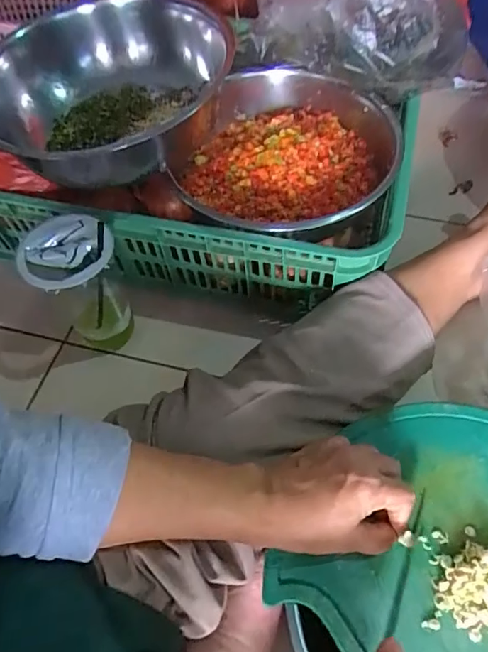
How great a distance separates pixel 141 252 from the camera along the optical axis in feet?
1.846

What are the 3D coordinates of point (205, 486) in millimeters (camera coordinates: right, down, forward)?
(-26, 108, 329)

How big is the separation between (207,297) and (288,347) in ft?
0.537

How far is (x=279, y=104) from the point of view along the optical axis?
0.575m

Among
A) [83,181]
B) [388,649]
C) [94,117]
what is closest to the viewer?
[388,649]

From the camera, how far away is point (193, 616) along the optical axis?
1.110 feet

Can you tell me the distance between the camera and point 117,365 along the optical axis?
0.562 m

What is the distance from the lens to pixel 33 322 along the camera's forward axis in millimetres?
632

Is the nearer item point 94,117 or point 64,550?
point 64,550

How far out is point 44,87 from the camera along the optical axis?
0.511 m

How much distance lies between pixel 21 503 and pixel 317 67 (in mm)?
501

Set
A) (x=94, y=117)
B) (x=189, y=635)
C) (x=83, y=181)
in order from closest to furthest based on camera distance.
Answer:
1. (x=189, y=635)
2. (x=83, y=181)
3. (x=94, y=117)

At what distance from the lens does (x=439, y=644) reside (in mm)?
341

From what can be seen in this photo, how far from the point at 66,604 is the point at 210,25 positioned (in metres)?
0.541

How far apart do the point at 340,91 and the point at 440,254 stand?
0.717 feet

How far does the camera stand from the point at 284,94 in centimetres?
56.2

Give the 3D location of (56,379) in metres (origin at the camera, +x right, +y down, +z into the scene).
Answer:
(-0.214, 0.061, 0.562)

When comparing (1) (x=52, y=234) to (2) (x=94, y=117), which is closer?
(1) (x=52, y=234)

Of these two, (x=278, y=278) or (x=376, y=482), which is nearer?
(x=376, y=482)

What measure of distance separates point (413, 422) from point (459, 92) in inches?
23.35

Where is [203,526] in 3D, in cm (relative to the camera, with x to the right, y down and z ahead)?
(-2.6, 13.4, 32.6)

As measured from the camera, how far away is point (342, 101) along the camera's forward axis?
0.565m

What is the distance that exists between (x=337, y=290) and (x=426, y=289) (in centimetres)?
9.3
